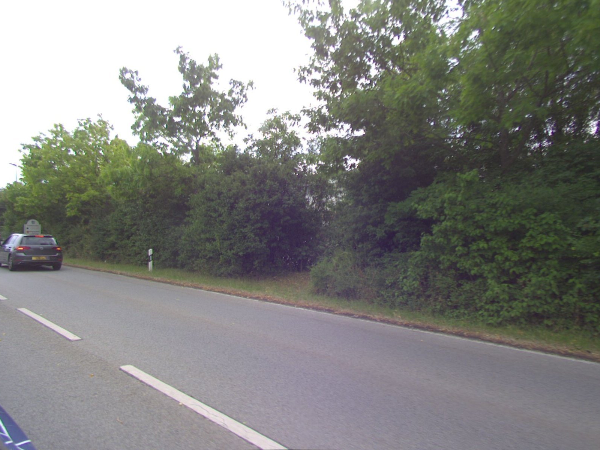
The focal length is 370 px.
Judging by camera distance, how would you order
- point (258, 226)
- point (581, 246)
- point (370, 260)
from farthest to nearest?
point (258, 226)
point (370, 260)
point (581, 246)

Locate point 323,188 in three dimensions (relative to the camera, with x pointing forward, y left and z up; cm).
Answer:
(1461, -89, 138)

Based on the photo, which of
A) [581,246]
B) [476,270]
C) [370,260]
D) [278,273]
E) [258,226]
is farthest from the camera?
[278,273]

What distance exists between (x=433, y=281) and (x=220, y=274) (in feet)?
24.4

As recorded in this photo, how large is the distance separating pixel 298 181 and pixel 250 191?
6.93 feet

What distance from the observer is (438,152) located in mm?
9554

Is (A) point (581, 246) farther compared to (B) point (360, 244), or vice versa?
(B) point (360, 244)

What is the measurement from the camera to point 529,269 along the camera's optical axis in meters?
6.47

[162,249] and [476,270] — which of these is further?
[162,249]

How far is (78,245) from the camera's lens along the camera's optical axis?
70.4ft

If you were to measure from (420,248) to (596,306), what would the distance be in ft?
11.6

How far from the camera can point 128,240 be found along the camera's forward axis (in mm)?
18267

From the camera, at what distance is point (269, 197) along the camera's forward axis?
1239 centimetres

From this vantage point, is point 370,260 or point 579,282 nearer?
point 579,282

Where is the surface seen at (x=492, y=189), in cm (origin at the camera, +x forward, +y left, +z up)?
(689, -348, 62)

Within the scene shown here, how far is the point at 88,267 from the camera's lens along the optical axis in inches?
691

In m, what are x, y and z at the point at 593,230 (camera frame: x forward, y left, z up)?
(5.61, -4.29, -0.07)

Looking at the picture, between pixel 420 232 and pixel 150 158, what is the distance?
33.7 feet

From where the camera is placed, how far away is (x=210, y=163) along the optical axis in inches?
636

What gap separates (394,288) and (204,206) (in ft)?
25.1

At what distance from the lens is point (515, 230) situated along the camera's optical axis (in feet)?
20.5

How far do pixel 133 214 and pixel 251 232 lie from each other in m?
7.61

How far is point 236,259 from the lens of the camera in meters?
12.8
